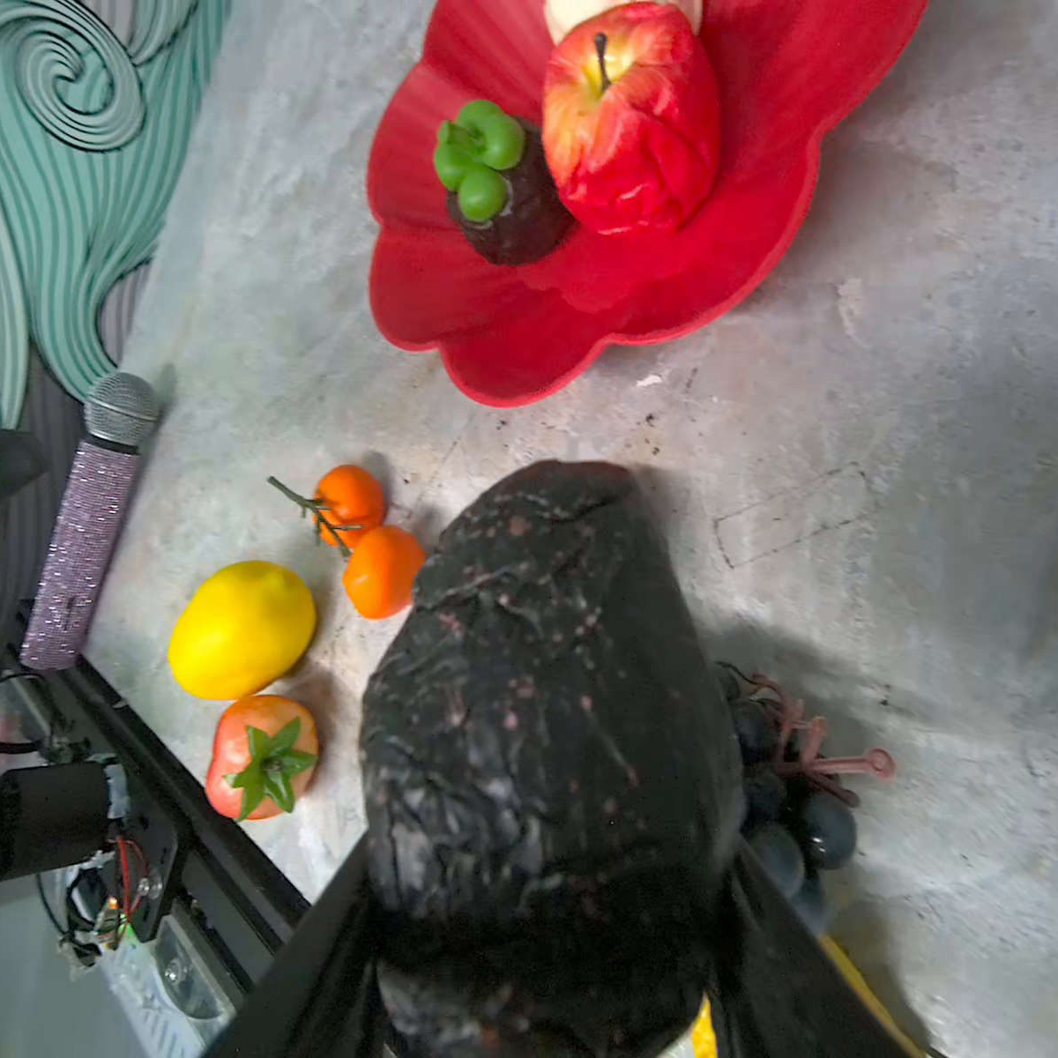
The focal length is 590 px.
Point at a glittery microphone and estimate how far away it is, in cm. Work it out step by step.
Location: (121, 413)
Edges: (37, 669), (133, 375)
Apparent size = √((133 - 37)² + (669 - 375)²) = 309 px
Actual size ≈ 24.2 cm
Depth = focal length · actual size / apparent size = 590 · 24.2 / 309 = 46.2 cm
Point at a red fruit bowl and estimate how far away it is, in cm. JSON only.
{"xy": [520, 328], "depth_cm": 28.2}
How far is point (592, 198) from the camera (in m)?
0.234
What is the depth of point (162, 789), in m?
0.405
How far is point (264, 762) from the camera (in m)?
0.296
